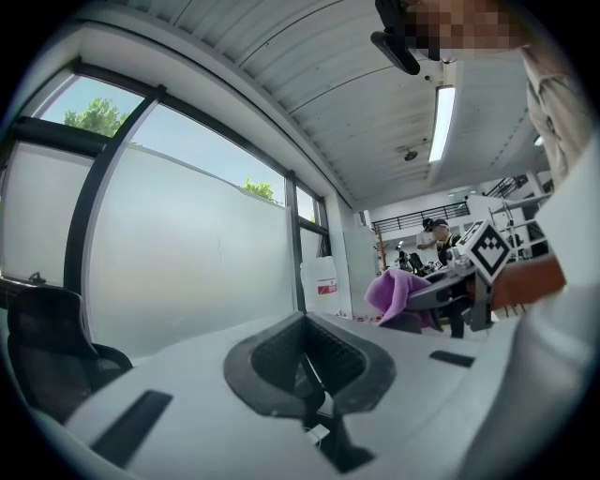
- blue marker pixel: Not in frame
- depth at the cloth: 0.18 m
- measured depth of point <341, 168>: 2.38 m
